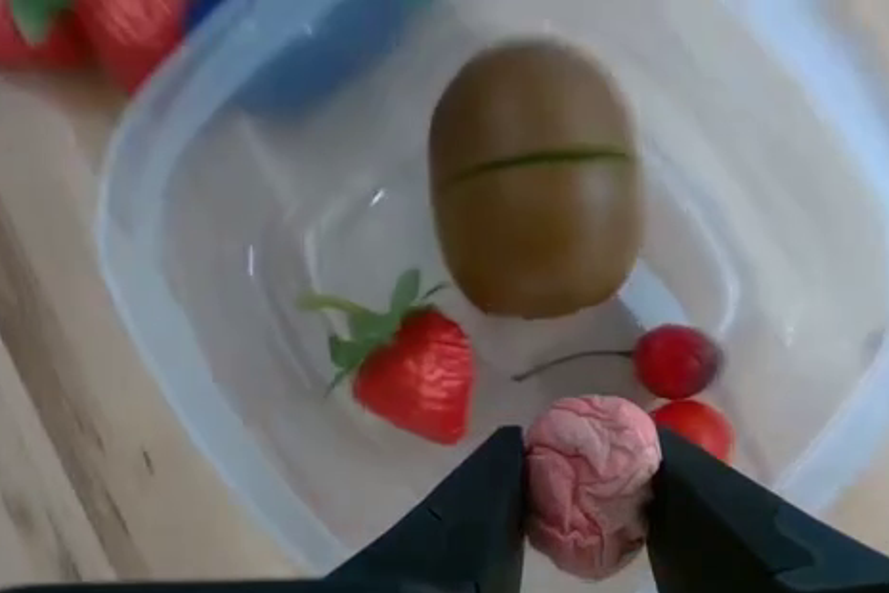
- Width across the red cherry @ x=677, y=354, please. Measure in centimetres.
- 2.3 cm
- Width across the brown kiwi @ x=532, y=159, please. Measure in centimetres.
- 5.1 cm
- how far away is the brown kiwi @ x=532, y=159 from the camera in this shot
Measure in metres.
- 0.143 m
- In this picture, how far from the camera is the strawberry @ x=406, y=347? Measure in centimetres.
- 15.8 cm
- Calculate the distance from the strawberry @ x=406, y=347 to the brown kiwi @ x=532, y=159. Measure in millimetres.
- 56 mm
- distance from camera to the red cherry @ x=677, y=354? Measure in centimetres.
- 17.4 cm
